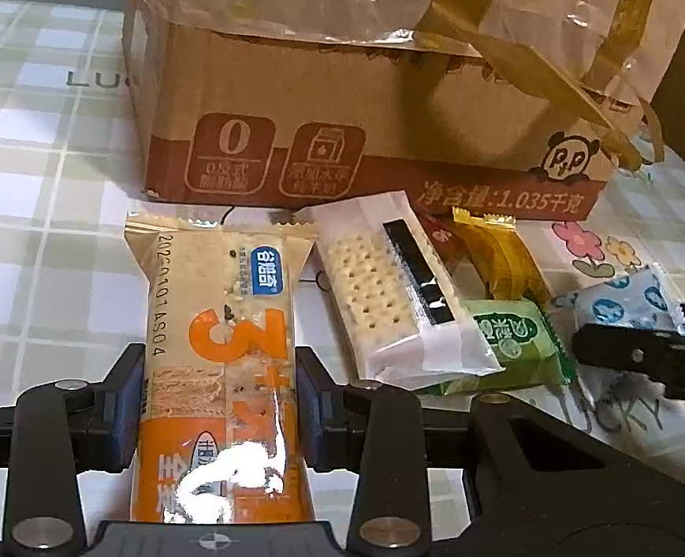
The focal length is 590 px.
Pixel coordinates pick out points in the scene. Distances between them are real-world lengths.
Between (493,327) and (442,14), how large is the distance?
0.132 metres

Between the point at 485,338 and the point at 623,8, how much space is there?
181 mm

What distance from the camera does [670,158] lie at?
1.847 ft

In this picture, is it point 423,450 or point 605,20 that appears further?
point 605,20

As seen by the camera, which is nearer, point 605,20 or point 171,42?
point 171,42

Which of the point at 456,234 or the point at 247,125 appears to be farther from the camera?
the point at 456,234

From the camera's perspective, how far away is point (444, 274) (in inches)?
9.44

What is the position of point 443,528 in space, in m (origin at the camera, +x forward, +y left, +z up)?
(0.186, -0.037, -0.084)

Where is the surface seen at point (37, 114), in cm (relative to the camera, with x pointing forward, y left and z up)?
(28.0, 16.4, 8.9)

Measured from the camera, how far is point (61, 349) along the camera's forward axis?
18.9cm

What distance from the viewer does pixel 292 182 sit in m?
0.269

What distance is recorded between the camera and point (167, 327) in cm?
12.7

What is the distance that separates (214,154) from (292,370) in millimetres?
145

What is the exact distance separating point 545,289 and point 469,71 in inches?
4.45

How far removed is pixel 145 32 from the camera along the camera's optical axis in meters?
0.257

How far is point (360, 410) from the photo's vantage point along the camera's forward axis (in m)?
0.105

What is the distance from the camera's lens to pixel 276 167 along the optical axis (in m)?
0.260
